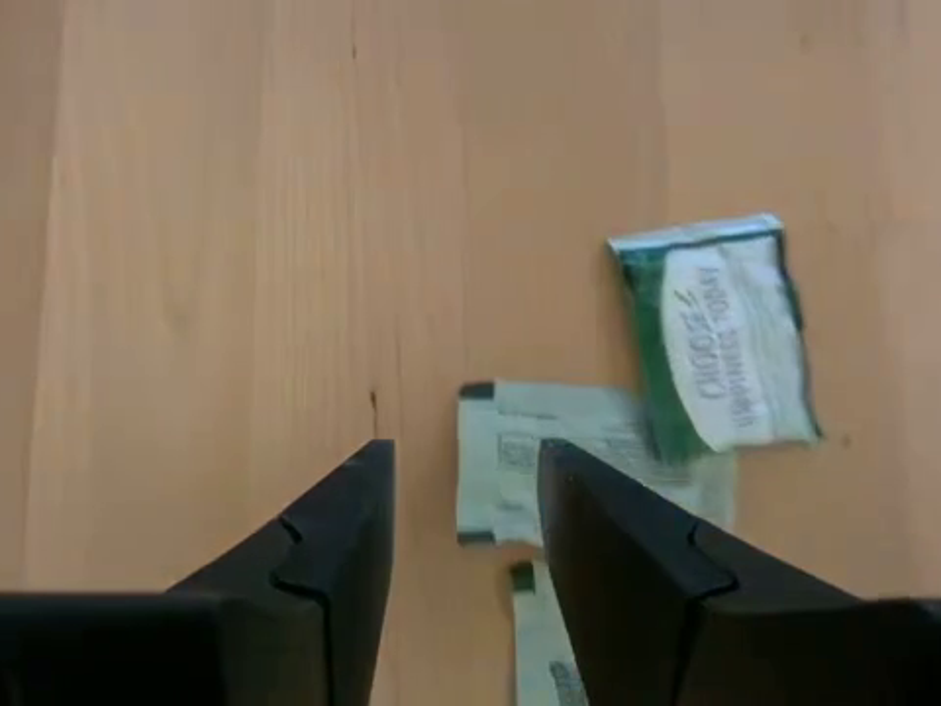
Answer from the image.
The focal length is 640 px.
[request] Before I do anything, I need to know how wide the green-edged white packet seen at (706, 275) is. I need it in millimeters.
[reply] 38 mm
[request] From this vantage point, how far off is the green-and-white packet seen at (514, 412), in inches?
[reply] 5.4 in
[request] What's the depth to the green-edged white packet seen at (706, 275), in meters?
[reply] 0.139 m
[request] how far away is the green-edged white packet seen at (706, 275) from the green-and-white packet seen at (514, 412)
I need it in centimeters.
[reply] 5.2 cm
